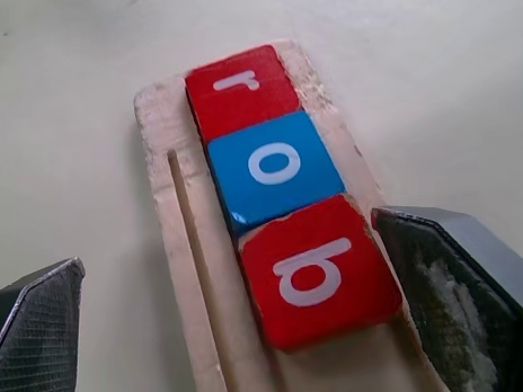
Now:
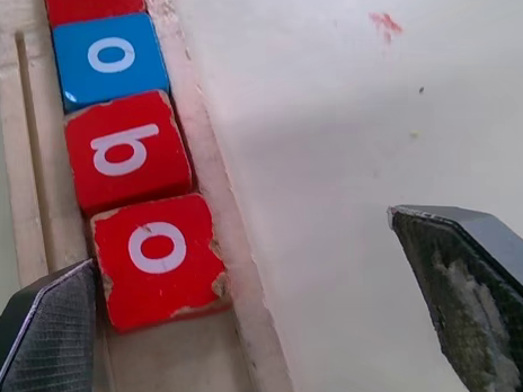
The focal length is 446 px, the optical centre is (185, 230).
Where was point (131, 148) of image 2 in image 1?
[321, 269]
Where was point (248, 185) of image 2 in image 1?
hidden
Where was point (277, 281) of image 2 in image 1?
out of view
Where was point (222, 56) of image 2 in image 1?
[397, 141]
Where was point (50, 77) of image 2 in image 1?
[209, 195]
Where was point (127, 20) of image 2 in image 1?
[285, 122]
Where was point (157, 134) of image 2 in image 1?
[350, 250]
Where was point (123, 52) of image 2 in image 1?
[286, 158]
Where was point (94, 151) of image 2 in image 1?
[278, 278]
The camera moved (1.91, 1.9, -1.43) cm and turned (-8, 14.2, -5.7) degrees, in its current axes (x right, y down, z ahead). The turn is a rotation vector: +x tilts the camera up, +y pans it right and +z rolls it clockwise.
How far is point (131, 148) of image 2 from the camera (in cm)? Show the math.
Match in image 1: (321, 269)
Lens distortion: small
Corrected for the turn = (321, 269) rotated by (8, -14.2, 5.7) degrees = (205, 213)
Disparity in x = 205 - 131 = 74 px
Pixels from centre = 205 - 185 = 20 px
Depth = (focal length * move right - pixels from centre * move ahead) / disparity = (446 * 1.91 - 20 * (-1.43)) / 74 = (851.86 - (-28.6)) / 74 = 880.46 / 74 = 11.9 cm
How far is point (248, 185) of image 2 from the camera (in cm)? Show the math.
Match in image 1: hidden, so can't triangulate
Depth ~ 13.2 cm
